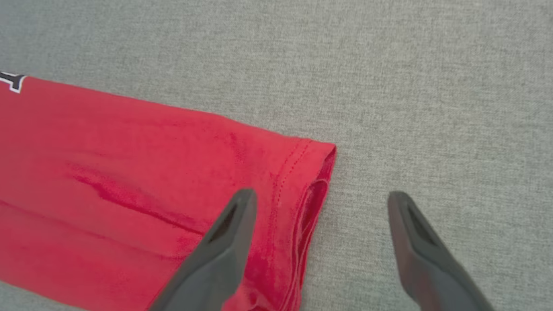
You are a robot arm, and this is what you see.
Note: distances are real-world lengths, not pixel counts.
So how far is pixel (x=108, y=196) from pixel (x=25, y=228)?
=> 8.1 centimeters
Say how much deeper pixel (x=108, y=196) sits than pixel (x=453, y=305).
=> 14.2 centimeters
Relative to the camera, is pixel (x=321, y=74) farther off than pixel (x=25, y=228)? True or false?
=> false
